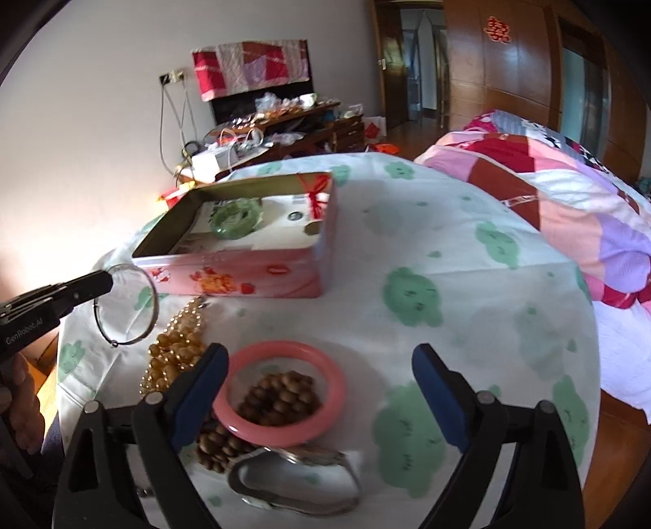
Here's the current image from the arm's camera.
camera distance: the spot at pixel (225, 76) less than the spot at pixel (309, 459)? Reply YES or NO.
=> NO
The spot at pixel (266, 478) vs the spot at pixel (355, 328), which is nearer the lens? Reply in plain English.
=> Depth-wise, of the spot at pixel (266, 478) and the spot at pixel (355, 328), the nearer is the spot at pixel (266, 478).
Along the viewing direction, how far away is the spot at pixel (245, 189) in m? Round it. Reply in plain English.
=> The camera is separated from the spot at pixel (245, 189) by 0.30 metres.
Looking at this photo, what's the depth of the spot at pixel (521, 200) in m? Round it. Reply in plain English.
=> The camera sees the spot at pixel (521, 200) at a depth of 0.35 metres.
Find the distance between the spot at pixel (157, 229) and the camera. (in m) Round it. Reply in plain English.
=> The photo places the spot at pixel (157, 229) at a depth of 0.24 metres.
